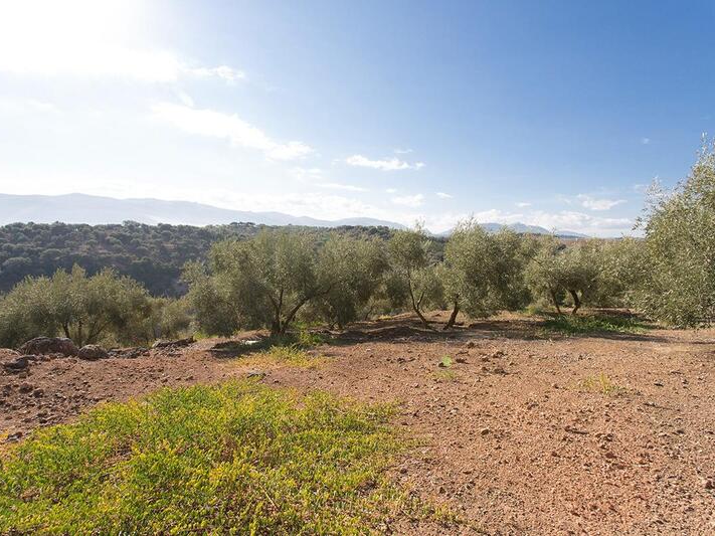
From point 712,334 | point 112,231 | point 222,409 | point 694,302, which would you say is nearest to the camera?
point 222,409

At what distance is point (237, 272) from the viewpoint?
1809 centimetres

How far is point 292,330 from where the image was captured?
21252mm

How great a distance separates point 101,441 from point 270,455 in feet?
8.69

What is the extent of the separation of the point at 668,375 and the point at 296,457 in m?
10.4

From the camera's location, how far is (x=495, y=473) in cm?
537

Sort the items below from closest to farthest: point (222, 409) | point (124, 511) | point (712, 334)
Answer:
point (124, 511)
point (222, 409)
point (712, 334)

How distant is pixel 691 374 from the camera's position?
33.3 ft

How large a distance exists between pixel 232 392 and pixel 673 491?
7835 millimetres

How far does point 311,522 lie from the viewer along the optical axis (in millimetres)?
4204

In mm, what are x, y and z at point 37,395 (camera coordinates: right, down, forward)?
(-7985, 3194, 8741)

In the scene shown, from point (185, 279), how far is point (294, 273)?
19.0 ft

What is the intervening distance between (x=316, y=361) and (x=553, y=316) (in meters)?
19.4

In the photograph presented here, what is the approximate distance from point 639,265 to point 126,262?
6605 centimetres

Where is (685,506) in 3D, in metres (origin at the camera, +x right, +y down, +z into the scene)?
(4.05, 2.95, 4.60)

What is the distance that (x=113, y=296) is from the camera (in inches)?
886

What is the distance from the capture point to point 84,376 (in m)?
10.4

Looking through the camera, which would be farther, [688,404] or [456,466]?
[688,404]

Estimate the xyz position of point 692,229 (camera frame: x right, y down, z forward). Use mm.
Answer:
(10108, -1145, 11277)

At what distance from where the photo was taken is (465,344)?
15.8 meters

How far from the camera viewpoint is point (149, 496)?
4267 mm

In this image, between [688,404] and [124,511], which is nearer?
[124,511]

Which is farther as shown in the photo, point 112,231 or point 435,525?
point 112,231
